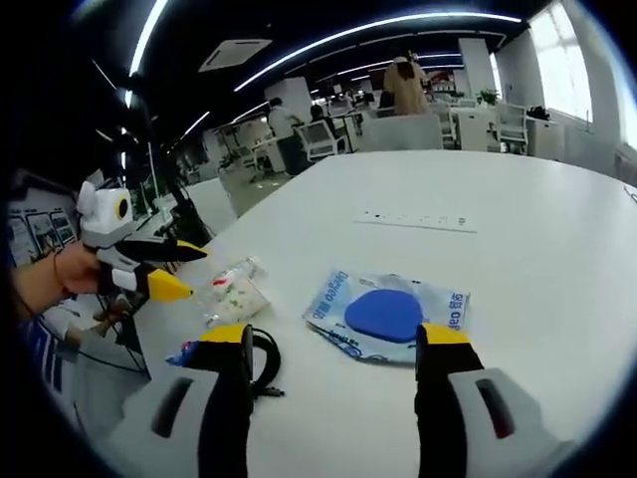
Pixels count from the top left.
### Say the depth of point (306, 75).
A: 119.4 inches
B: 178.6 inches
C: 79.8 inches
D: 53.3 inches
B

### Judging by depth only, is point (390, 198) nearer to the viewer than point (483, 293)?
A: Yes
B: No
B

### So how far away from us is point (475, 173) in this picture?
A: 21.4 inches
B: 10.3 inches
A

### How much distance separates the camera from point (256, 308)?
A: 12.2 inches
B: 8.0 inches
A

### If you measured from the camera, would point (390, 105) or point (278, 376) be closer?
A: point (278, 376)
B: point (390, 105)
A

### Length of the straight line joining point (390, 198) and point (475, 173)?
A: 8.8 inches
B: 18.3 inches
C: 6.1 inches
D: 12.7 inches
D

